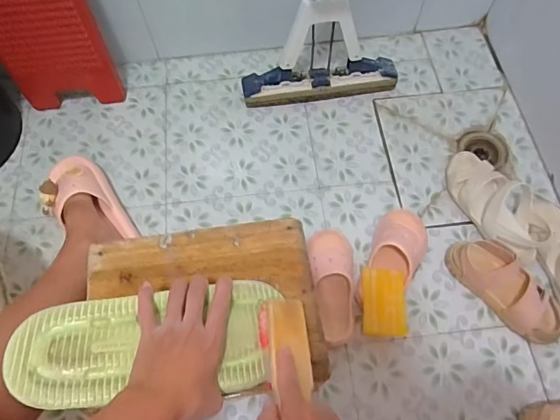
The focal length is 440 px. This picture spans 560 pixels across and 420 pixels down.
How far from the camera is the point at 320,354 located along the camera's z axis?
1.609 feet

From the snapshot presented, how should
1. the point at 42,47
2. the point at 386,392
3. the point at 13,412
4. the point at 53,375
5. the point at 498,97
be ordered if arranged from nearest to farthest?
the point at 53,375, the point at 13,412, the point at 386,392, the point at 42,47, the point at 498,97

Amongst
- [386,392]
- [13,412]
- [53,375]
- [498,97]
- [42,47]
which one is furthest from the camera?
[498,97]

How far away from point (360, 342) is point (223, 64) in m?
0.684

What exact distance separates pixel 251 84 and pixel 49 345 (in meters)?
0.665

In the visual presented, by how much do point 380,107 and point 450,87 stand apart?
17.6 cm

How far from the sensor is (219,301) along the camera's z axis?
450 mm

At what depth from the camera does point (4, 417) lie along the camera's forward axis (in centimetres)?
47.1

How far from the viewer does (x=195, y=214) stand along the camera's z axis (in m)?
0.845

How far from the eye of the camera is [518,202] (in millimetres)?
852

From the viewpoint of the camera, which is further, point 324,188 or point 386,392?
point 324,188

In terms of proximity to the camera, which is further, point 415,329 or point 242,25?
point 242,25

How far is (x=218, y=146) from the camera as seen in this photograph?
0.920 m

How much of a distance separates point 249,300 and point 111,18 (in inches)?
29.31

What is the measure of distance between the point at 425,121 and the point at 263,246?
0.586m

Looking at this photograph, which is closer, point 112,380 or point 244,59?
point 112,380

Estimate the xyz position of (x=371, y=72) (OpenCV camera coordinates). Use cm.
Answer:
(19.8, -29.7, 94.9)

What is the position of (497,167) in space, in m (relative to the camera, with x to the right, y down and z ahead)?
(0.461, -0.091, 0.930)

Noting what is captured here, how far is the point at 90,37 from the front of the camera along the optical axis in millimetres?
828

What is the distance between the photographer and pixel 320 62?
3.344 feet

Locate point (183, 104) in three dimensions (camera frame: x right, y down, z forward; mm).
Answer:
(-214, -236, 969)

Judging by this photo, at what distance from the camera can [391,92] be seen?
981 mm

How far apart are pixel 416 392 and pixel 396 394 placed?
0.033 metres
